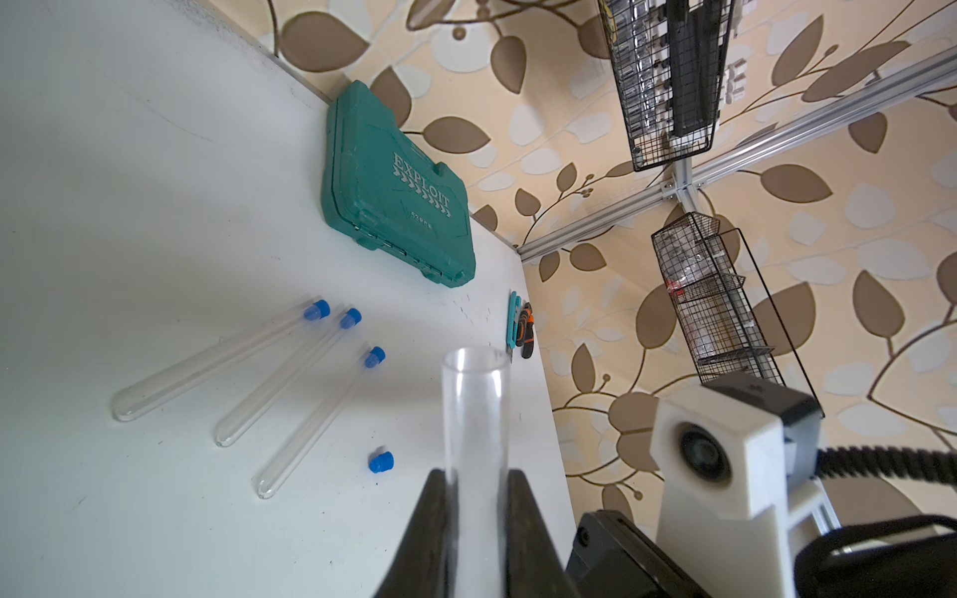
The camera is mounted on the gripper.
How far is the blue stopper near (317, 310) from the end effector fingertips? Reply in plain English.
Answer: The blue stopper near (317, 310) is 27.4 cm away.
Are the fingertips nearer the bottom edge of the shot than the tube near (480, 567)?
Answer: No.
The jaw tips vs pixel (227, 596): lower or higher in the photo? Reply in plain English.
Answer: The jaw tips are higher in the photo.
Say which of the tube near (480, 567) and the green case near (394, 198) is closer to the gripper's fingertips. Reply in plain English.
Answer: The tube is the nearer one.
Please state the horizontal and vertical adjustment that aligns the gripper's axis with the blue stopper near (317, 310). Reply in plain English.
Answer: Move the gripper 15.3 cm left and 6.5 cm down.
